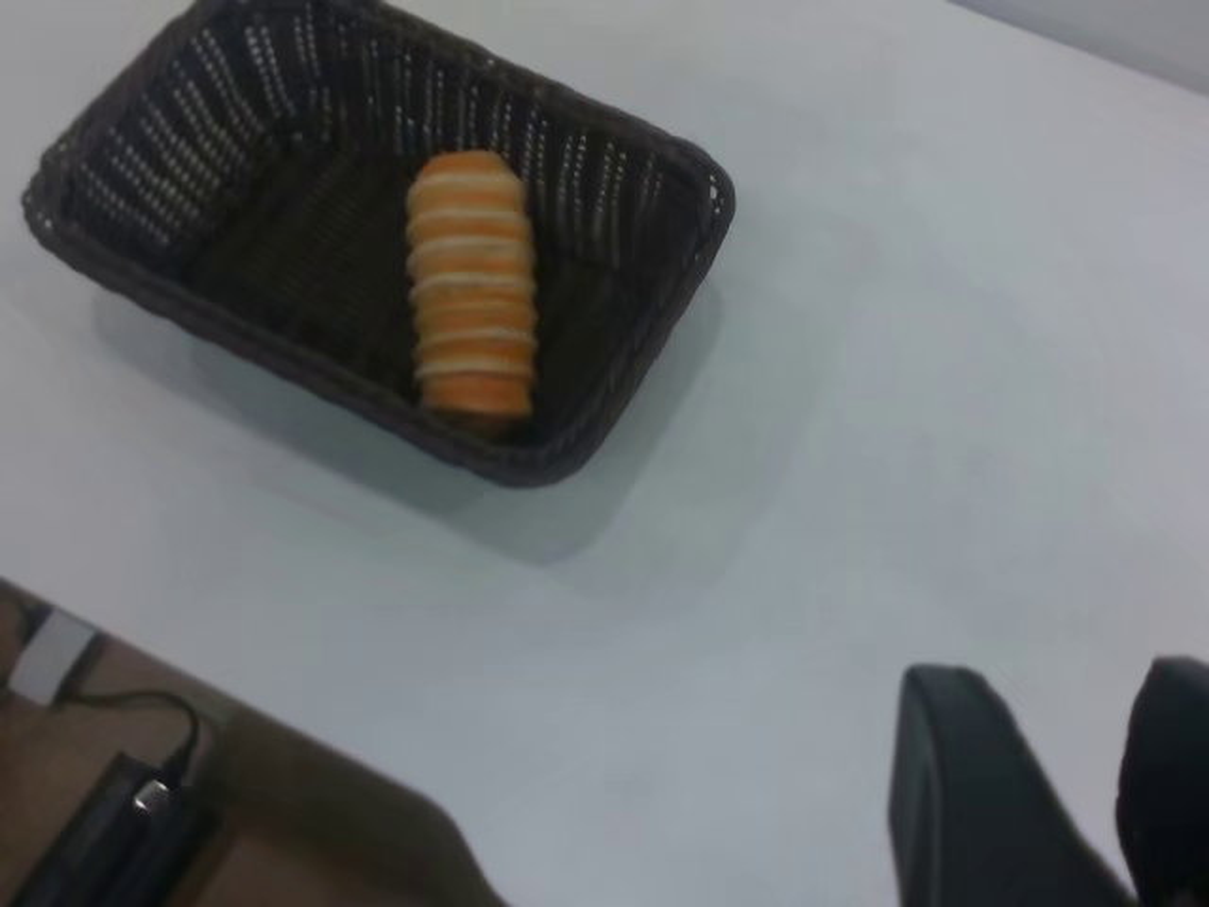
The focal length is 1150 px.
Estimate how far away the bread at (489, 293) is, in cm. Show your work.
True span ≈ 6.1 cm
Opposite edges: (411, 295), (536, 292)
Span in the image = sqrt((536 - 411)^2 + (295 - 292)^2) = 125 px
Distance from the camera = focal length * true span / span in the image = 1150 * 6.1 / 125 = 56.1 cm
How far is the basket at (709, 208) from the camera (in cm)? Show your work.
True span ≈ 29.7 cm
Opposite edges: (119, 75), (662, 349)
Span in the image = sqrt((662 - 119)^2 + (349 - 75)^2) = 608 px
Distance from the camera = focal length * true span / span in the image = 1150 * 29.7 / 608 = 56.2 cm
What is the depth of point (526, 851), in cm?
50.2
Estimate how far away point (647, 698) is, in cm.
53.1
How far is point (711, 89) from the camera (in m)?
0.69
